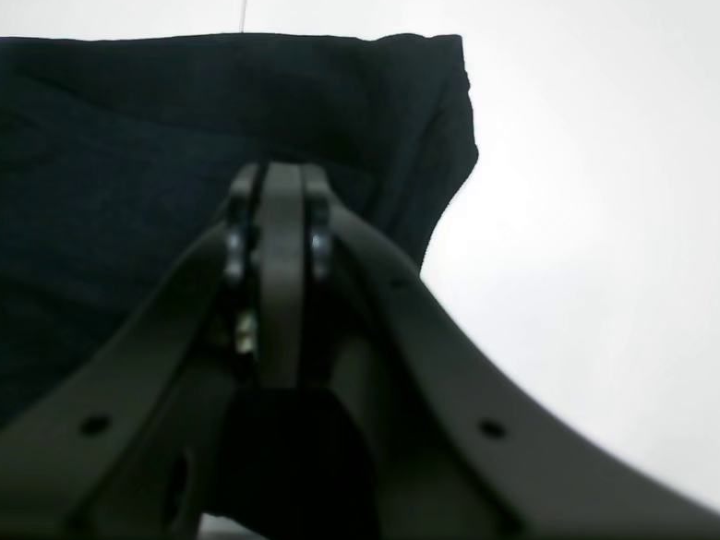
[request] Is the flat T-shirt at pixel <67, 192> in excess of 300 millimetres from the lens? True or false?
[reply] false
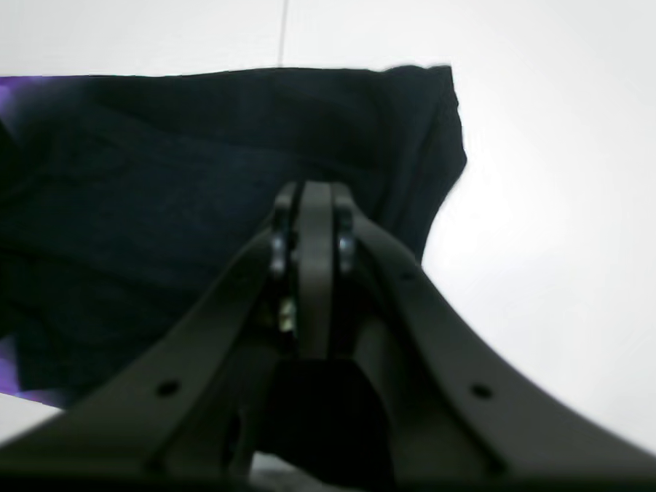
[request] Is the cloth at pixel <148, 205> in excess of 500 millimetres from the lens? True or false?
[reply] false
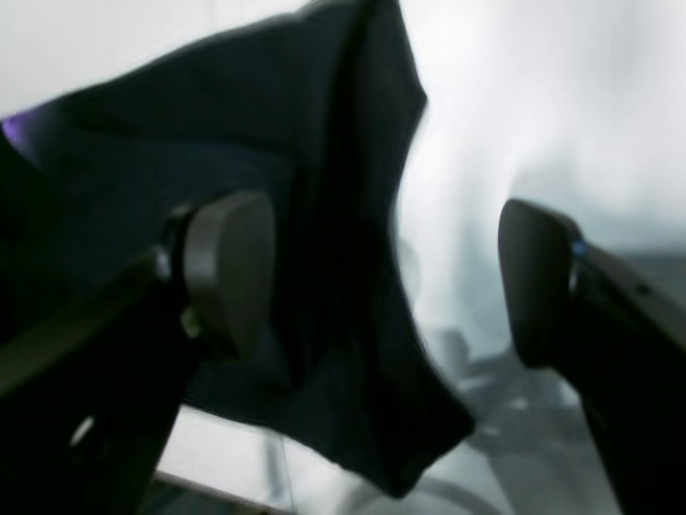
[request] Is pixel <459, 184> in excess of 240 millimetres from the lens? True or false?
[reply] false
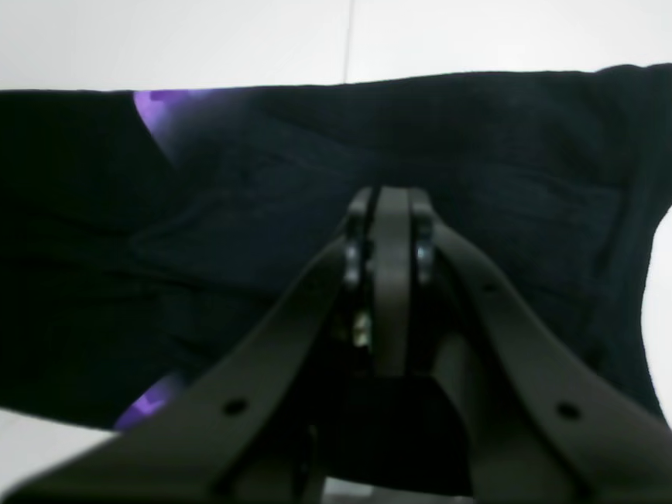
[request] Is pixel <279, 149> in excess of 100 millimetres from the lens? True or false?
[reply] true
